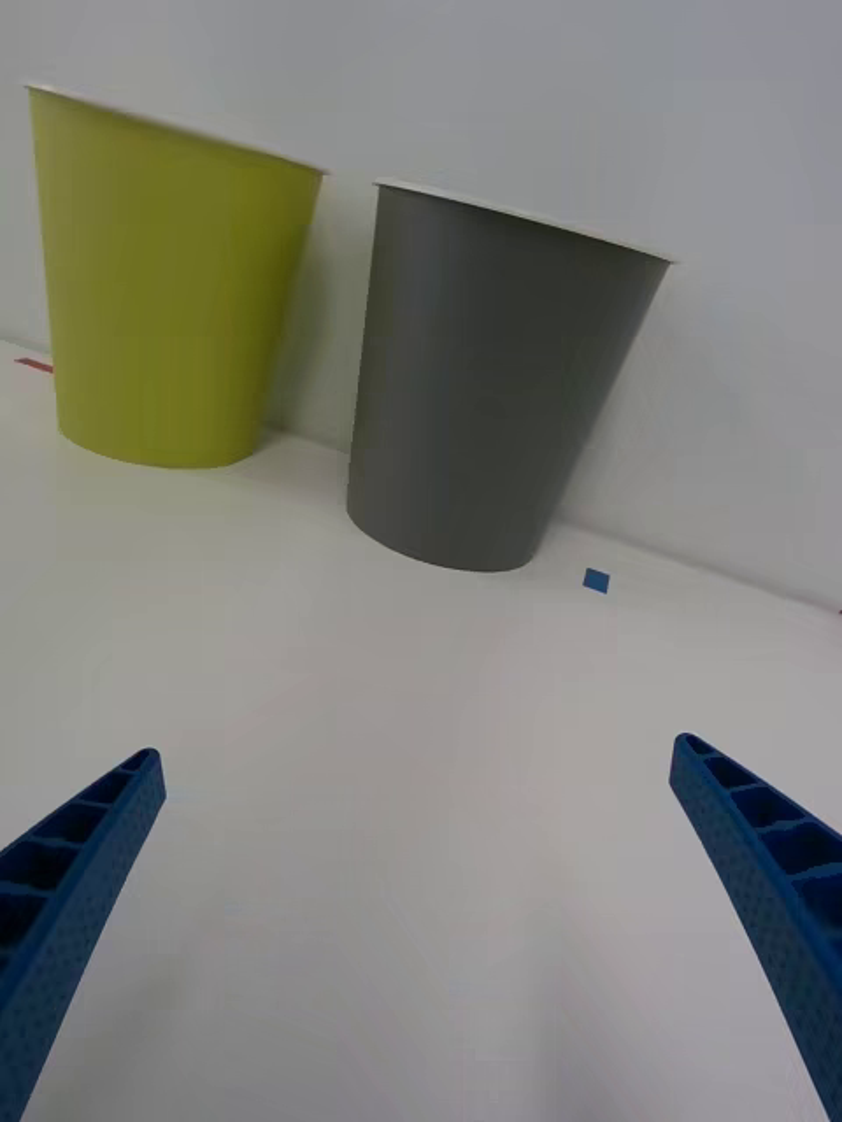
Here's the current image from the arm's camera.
<question>If this photo were printed on thin paper and viewed from the front, which side would the light green bin @ column 167, row 286 be on, right or left?</question>
<answer>left</answer>
<question>If air were blown at the light green bin @ column 167, row 286 from the photo's middle outward, which way would the light green bin @ column 167, row 286 be pushed, right or left?</question>
<answer>left</answer>
